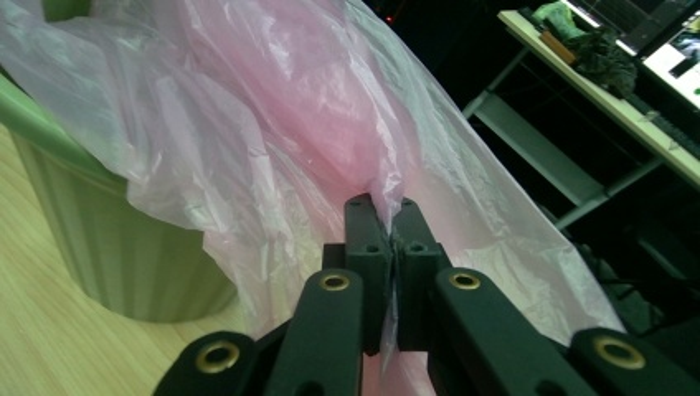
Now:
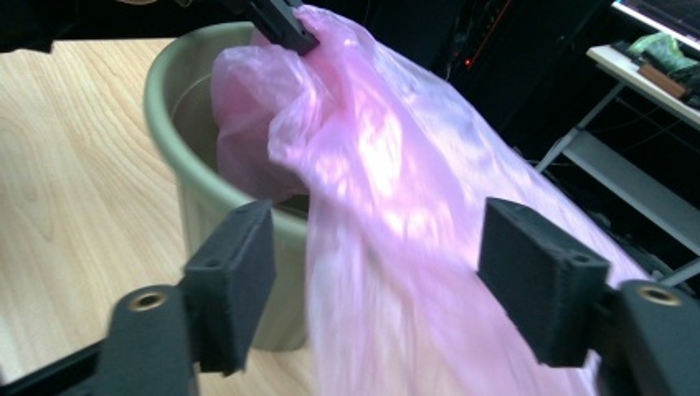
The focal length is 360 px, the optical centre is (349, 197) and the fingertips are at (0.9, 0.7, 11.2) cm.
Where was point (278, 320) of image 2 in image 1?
[169, 293]
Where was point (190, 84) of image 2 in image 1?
out of view
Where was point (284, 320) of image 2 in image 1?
[179, 288]
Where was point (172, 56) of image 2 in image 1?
out of view
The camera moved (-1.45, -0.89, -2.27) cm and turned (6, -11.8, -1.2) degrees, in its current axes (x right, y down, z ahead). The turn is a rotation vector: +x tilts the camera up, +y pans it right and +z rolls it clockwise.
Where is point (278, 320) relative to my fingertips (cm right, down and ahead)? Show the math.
Same point in image 1: (169, 293)
Lens distortion: small
With the camera's turn undone = (169, 293) rotated by (-6, 11.8, 1.2) degrees = (248, 323)
Parallax in x = 248 - 278 = -30 px
Pixels from centre = 248 - 349 = -101 px
Depth = (focal length · move right - pixels from centre · move ahead) / parallax = (360 · (-1.45) - (-101) · (-2.27)) / (-30) = (-522 - 229.27) / (-30) = -751.27 / (-30) = 25.0 cm
Right of the camera = (x - centre x) · depth / focal length = (278 - 349) · 25.0 / 360 = -4.9 cm
Down from the camera = (y - centre y) · depth / focal length = (320 - 197) · 25.0 / 360 = 8.5 cm
Offset = (right, down, depth) - fingertips = (-4.9, 8.5, 25.0) - (0.9, 0.7, 11.2) = (-5.8, 7.8, 13.8) cm
Would closing now pinch that exact spot? no
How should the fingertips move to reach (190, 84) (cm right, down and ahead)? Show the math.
Same point in image 1: out of view, so can't triangulate
Depth ≈ 23.3 cm
Right of the camera = (x - centre x) · depth / focal length = (190 - 349) · 23.3 / 360 = -10.3 cm
Down from the camera = (y - centre y) · depth / focal length = (84 - 197) · 23.3 / 360 = -7.3 cm
Offset = (right, down, depth) - fingertips = (-10.3, -7.3, 23.3) - (0.9, 0.7, 11.2) = (-11.2, -8.0, 12.1) cm
Would closing now pinch that exact spot? no
